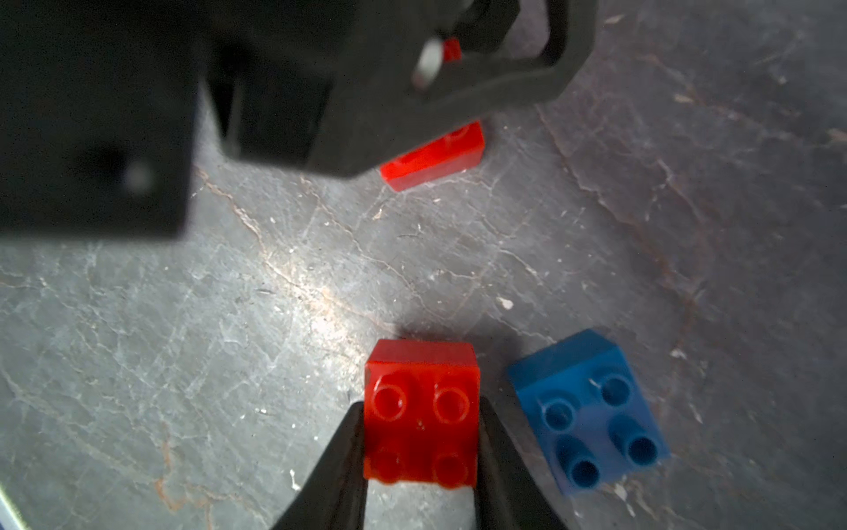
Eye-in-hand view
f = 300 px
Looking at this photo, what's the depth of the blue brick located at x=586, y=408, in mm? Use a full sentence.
The distance between the lens and the blue brick located at x=586, y=408 is 85 mm.

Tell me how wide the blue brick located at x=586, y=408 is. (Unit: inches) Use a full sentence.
For the blue brick located at x=586, y=408, the width is 1.2 in.

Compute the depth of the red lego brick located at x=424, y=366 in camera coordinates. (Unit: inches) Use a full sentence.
Relative to the camera, the red lego brick located at x=424, y=366 sits at a depth of 3.3 in.

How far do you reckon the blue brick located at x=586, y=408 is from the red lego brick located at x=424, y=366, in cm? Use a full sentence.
The estimated distance from the red lego brick located at x=424, y=366 to the blue brick located at x=586, y=408 is 4.8 cm.

